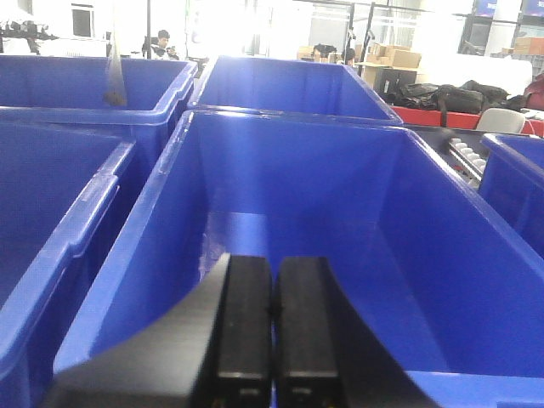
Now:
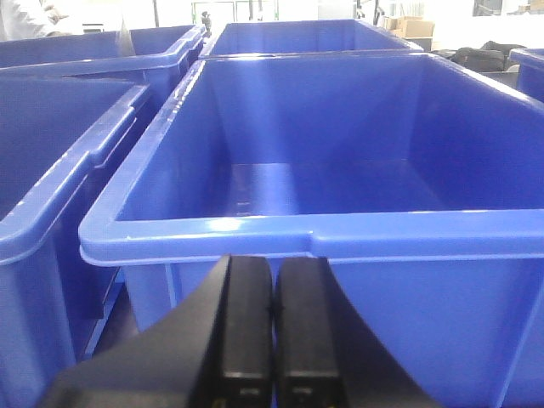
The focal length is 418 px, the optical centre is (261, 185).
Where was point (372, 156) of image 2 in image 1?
[345, 217]
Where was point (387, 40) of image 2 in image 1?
[370, 102]
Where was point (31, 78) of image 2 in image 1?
[16, 123]
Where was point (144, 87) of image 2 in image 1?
[131, 145]
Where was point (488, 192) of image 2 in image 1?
[447, 286]
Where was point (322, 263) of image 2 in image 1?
on the gripper
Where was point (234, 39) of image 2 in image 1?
[224, 72]
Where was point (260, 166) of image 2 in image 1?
[237, 215]
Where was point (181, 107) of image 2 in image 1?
[165, 182]
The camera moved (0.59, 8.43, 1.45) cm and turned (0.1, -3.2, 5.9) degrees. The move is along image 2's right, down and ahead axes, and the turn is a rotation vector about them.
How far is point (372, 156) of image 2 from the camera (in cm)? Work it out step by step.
Match in image 1: (345, 217)
Lens distortion: small
Without the rotation = (345, 217) rotated by (-0.1, 3.2, -5.9) degrees = (372, 208)
Shift in y = 208 - 156 = 52 px
Pixels from centre = 208 - 185 = 23 px
Depth = (focal length * move down - pixels from centre * move ahead) / shift = (418 * 8.43 - 23 * 1.45) / 52 = (3523.74 - 33.35) / 52 = 3490.39 / 52 = 67.1 cm
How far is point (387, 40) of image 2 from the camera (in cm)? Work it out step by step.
Match in image 1: (370, 102)
Lens distortion: small
Without the rotation = (370, 102) rotated by (-0.1, 3.2, -5.9) degrees = (386, 89)
Shift in y = 89 - 40 = 49 px
Pixels from centre = 89 - 185 = -96 px
Depth = (focal length * move down - pixels from centre * move ahead) / shift = (418 * 8.43 - (-96) * 1.45) / 49 = (3523.74 - (-139.2)) / 49 = 3662.94 / 49 = 74.8 cm
